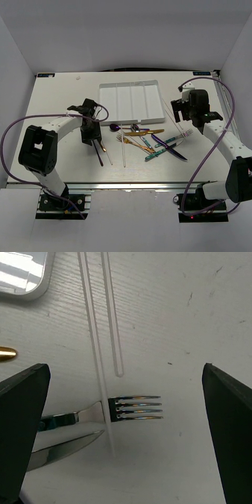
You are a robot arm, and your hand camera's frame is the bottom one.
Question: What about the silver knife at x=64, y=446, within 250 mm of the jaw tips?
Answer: Yes

